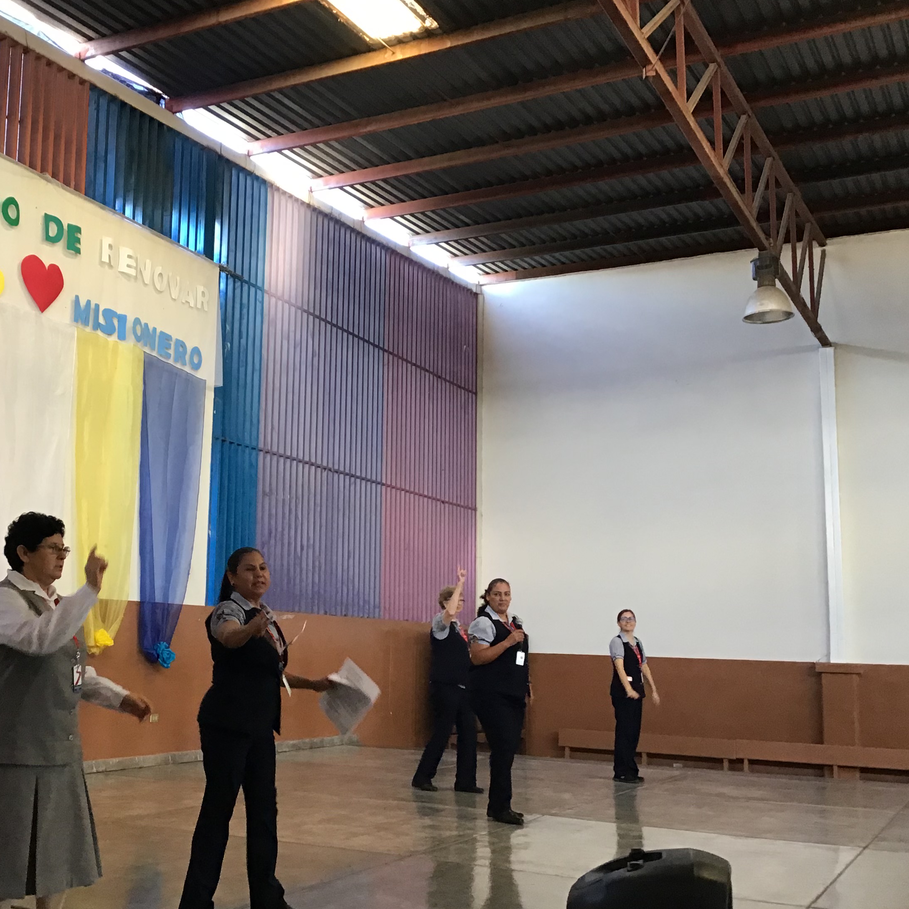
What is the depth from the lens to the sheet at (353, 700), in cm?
513.0
